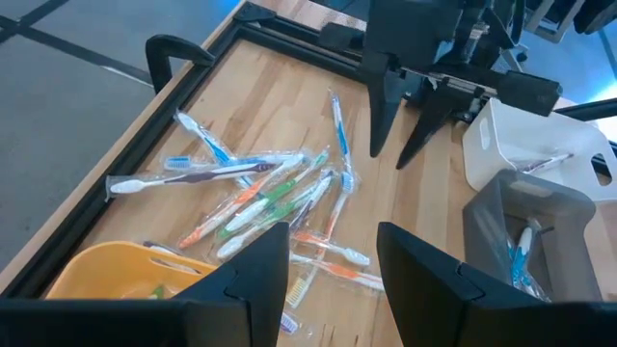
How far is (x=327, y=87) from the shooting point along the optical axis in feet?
1.73

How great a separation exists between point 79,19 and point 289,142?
190.3cm

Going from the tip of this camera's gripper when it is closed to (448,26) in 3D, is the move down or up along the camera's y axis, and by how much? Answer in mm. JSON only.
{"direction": "up", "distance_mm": 102}

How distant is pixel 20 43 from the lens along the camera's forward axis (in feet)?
4.94

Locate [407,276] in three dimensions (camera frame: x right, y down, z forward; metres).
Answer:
(0.025, 0.026, 0.081)

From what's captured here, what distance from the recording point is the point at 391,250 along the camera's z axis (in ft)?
0.30

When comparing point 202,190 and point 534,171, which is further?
point 534,171

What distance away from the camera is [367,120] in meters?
0.51

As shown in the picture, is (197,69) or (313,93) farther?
(313,93)

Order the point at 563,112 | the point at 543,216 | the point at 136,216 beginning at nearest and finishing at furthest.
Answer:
1. the point at 136,216
2. the point at 543,216
3. the point at 563,112

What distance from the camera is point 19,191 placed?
1.16 metres

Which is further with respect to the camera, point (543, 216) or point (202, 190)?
point (543, 216)

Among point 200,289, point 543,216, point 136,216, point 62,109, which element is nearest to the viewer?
point 200,289

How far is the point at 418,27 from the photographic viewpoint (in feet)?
0.60

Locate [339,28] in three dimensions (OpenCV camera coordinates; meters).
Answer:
(0.024, -0.123, 0.259)

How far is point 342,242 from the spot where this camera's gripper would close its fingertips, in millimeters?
283

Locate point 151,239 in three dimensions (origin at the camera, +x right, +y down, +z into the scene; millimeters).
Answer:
(-173, 69, 339)

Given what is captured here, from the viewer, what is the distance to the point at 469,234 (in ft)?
1.37

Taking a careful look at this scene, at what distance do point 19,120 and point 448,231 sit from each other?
5.572ft

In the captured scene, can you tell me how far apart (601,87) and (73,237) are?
10.710 ft

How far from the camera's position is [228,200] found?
1.223 feet

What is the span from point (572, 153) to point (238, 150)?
524mm

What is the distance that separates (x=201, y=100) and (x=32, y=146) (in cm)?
126.3

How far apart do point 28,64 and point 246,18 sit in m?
1.54

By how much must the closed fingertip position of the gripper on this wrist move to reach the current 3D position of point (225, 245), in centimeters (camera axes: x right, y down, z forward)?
(-10.4, 5.6, 23.2)

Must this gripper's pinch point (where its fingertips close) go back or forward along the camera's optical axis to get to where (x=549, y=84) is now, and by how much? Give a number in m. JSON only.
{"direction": "forward", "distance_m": 0.079}

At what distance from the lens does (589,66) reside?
97.49 inches
